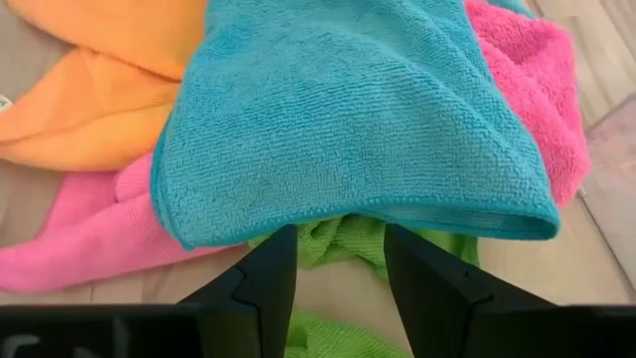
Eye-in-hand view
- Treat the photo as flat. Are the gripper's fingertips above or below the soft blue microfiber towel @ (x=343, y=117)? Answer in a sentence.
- In the photo, the gripper's fingertips are below the soft blue microfiber towel @ (x=343, y=117).
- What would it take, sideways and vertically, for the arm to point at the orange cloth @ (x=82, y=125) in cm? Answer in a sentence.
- Move 15.1 centimetres to the left and 1.9 centimetres up.
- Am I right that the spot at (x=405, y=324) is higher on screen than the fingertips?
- No.
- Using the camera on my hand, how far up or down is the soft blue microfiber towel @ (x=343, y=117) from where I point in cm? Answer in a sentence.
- Move 3.2 centimetres up.
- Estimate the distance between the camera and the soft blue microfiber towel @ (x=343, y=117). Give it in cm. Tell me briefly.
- Somewhere near 14.1 centimetres.
